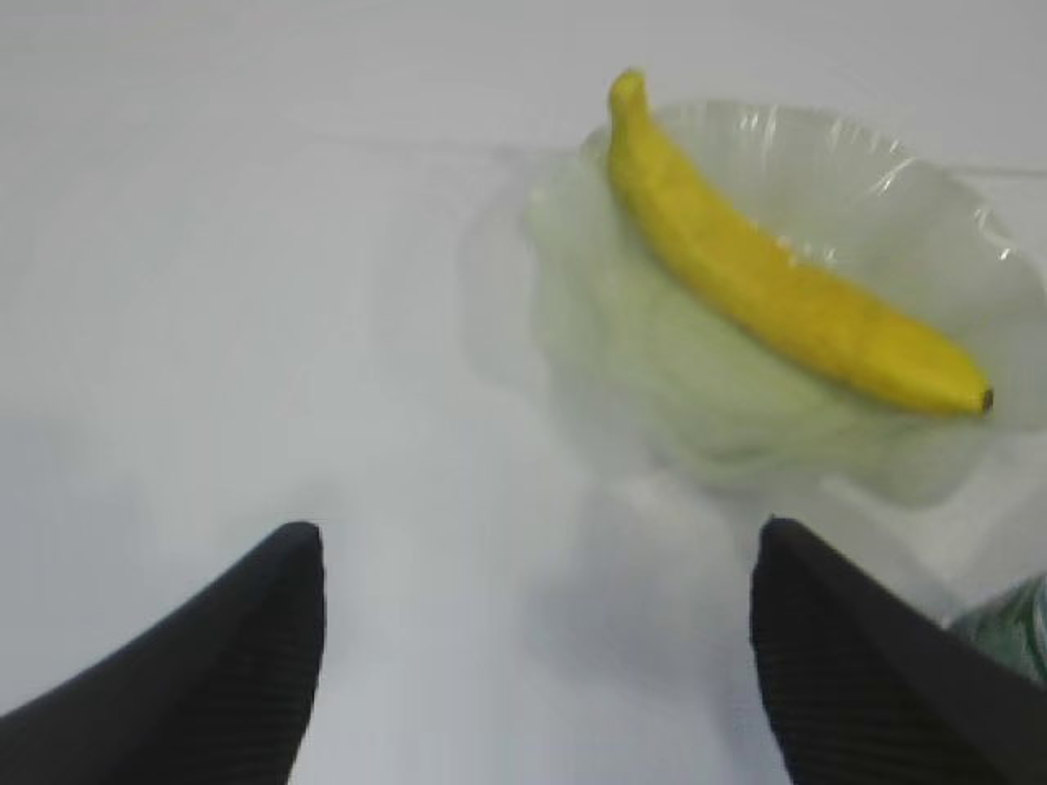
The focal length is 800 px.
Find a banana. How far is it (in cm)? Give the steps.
Pixel: (802, 309)
Endpoints: (612, 137), (937, 414)
Size in pixels = sqrt((937 - 612)**2 + (414 - 137)**2) = 427 px
True size ~ 18.4 cm
Depth = focal length * true size / size in pixels = 800 * 18.4 / 427 = 34.5 cm
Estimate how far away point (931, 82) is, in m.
0.496
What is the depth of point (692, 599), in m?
0.306
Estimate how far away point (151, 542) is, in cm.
30.2
